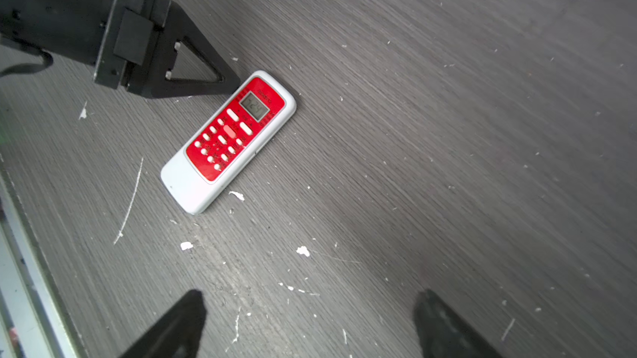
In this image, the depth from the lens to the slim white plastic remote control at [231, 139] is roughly 223 millimeters.
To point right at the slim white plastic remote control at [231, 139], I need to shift 69 millimeters to the left and 2 millimeters up.
